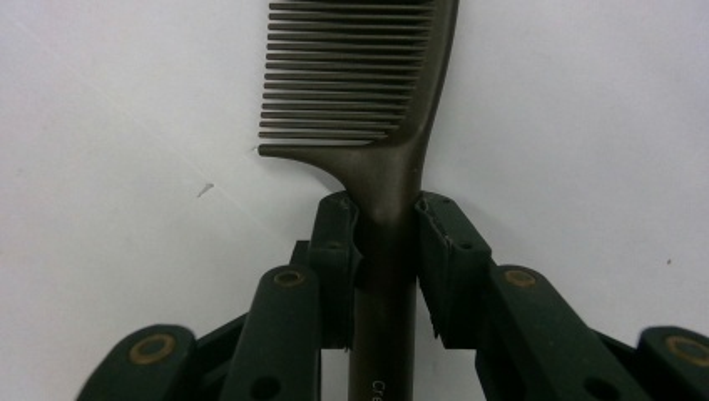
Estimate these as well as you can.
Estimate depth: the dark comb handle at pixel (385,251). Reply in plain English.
3.4 inches.
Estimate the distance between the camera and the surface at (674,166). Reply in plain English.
Estimated at 4.5 inches.
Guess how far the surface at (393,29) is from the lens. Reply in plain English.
Estimated at 3.2 inches.
